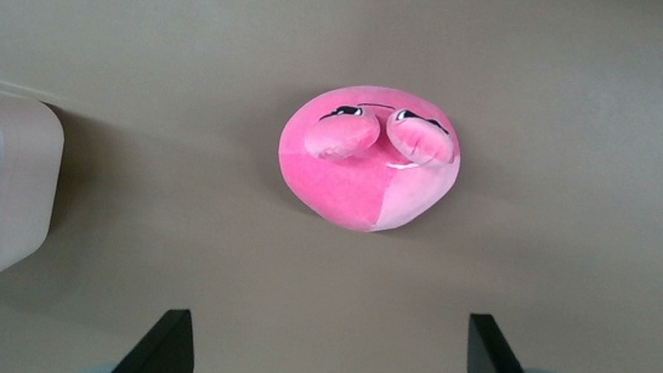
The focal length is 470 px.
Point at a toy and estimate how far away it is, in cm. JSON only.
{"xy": [369, 154], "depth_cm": 40.8}
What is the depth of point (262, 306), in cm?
57.9
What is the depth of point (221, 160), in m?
0.560
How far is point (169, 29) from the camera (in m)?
0.544
